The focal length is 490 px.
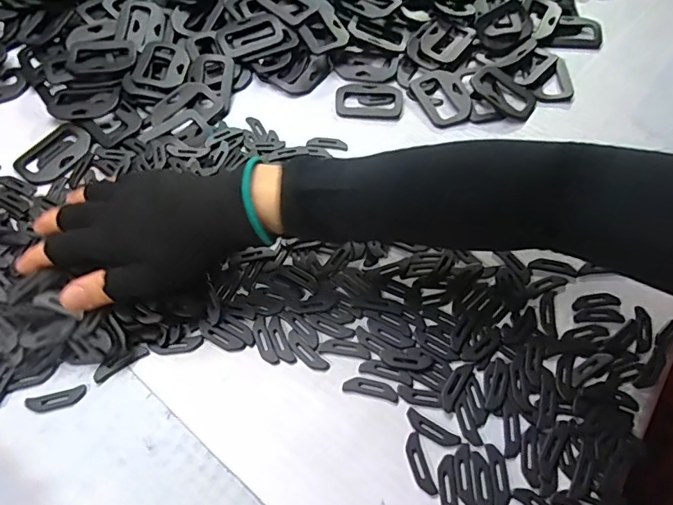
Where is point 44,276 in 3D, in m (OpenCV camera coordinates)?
(-0.192, 0.016, 0.323)

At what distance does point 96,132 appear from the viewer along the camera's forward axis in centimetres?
42.4

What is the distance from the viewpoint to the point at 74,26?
47.9cm

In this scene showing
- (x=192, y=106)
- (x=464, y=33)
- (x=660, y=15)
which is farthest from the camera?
(x=660, y=15)

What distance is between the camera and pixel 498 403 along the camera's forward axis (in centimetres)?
30.9

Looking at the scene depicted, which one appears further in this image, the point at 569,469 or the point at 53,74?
the point at 53,74

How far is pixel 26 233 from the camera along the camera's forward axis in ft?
1.204

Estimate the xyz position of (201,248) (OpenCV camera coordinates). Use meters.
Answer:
(-0.093, -0.003, 0.340)

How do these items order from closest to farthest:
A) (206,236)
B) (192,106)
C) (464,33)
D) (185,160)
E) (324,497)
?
1. (324,497)
2. (206,236)
3. (185,160)
4. (192,106)
5. (464,33)

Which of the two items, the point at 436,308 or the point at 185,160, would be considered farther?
the point at 185,160

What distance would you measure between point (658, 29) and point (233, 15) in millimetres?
456

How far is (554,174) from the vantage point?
29.8 centimetres

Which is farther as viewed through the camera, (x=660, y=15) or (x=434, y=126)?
(x=660, y=15)

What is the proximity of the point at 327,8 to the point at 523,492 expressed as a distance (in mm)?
448

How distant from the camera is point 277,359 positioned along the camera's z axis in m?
0.327

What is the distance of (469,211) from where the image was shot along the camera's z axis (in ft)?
0.985

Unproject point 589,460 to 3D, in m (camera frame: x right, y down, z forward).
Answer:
(0.151, 0.124, 0.293)

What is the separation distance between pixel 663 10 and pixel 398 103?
0.364 meters

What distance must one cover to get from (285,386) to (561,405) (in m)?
0.176

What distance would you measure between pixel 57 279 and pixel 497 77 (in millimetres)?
406

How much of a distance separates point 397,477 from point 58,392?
218mm

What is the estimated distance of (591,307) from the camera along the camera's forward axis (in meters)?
0.350

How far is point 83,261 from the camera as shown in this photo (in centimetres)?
32.1
